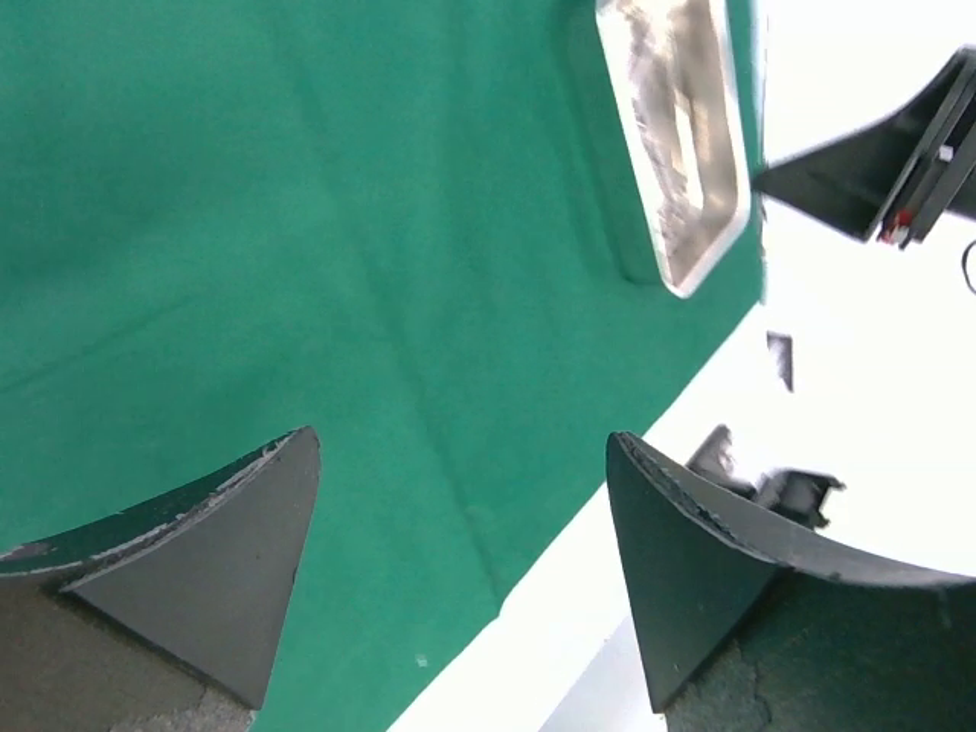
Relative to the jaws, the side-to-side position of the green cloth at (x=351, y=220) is 67 mm left.
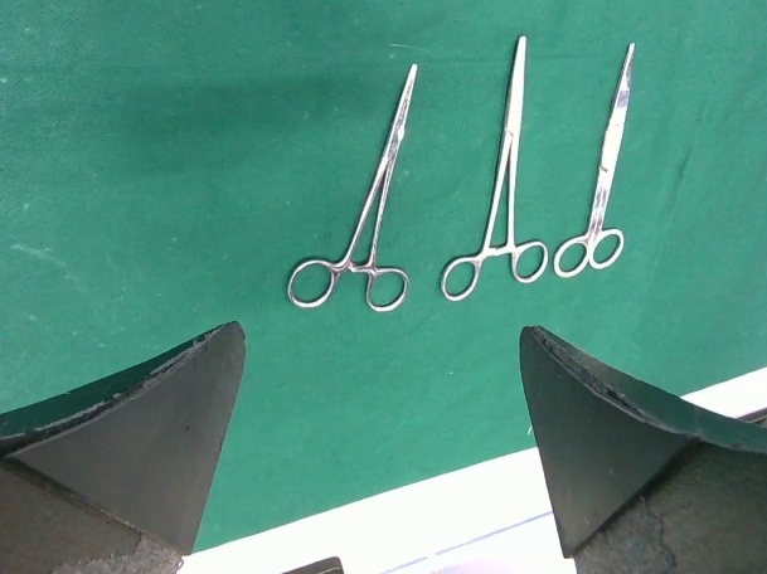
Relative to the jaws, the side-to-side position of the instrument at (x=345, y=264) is 24 mm left.
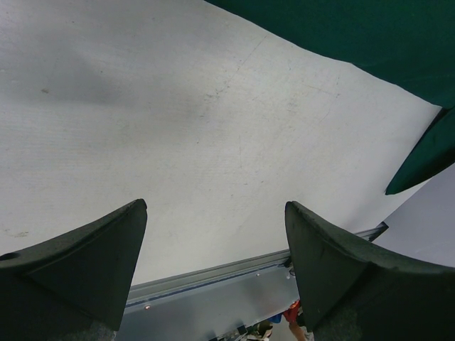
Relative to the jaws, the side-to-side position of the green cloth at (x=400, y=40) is 133 mm right.
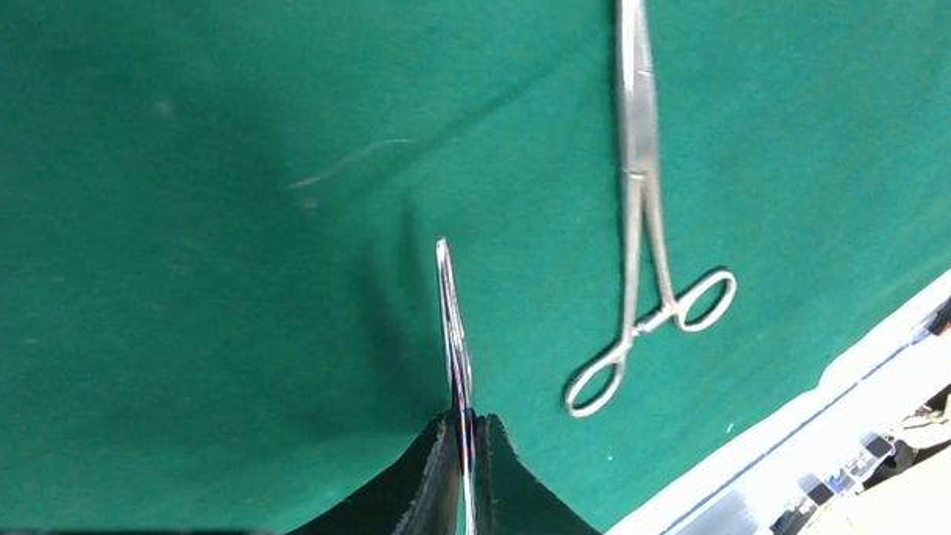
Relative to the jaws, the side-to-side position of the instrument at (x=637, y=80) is 32 mm right.
